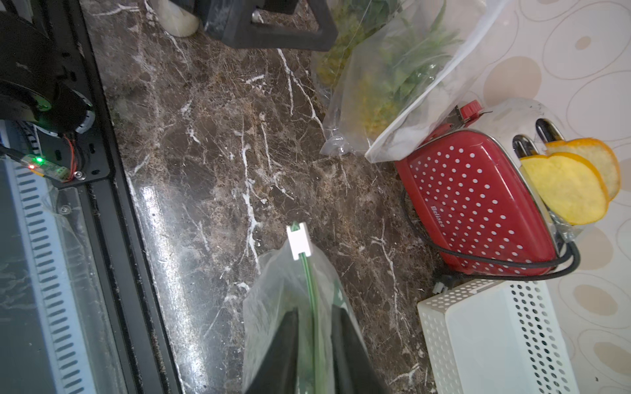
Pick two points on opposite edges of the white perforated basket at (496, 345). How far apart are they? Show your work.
Real span ≈ 26.4 cm
Edge pixels: (430, 359), (559, 328)
Span in the image = √((559 - 430)² + (359 - 328)²) = 133 px
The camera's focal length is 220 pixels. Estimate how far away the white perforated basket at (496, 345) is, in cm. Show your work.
Depth = focal length · real span / span in the image = 220 · 26.4 / 133 = 43.7 cm
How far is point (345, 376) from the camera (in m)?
0.061
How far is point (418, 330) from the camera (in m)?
0.437
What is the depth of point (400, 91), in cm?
30.9
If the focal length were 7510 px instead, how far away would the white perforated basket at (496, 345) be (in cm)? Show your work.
Depth = focal length · real span / span in the image = 7510 · 26.4 / 133 = 1490.7 cm
